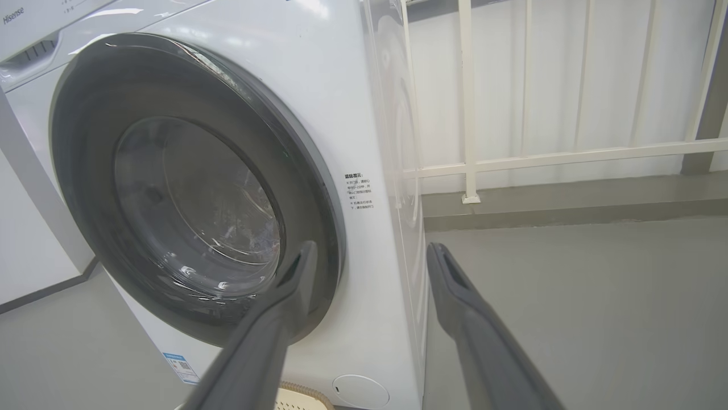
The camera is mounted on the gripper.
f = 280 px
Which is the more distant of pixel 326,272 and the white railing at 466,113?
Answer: white railing at 466,113
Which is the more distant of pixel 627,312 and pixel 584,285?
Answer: pixel 584,285
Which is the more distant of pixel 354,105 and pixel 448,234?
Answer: pixel 448,234
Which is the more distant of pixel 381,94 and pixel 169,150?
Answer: pixel 169,150
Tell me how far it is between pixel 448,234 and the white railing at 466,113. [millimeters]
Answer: 456
